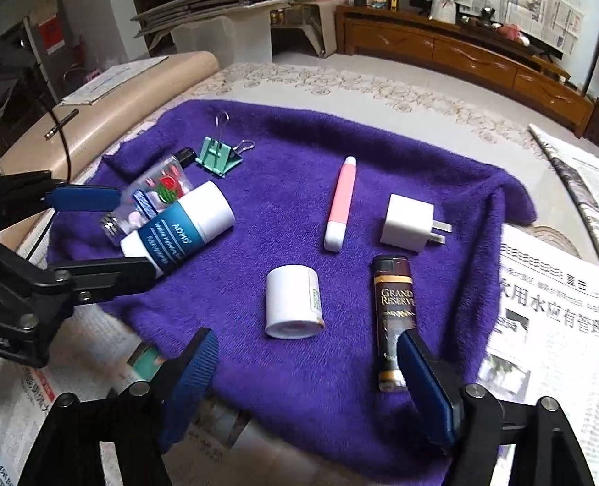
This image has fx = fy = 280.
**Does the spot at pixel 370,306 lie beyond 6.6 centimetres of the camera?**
yes

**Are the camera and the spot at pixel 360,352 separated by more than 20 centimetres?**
no

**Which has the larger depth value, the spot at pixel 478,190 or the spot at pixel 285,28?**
the spot at pixel 285,28

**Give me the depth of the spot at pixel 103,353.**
14.9 centimetres

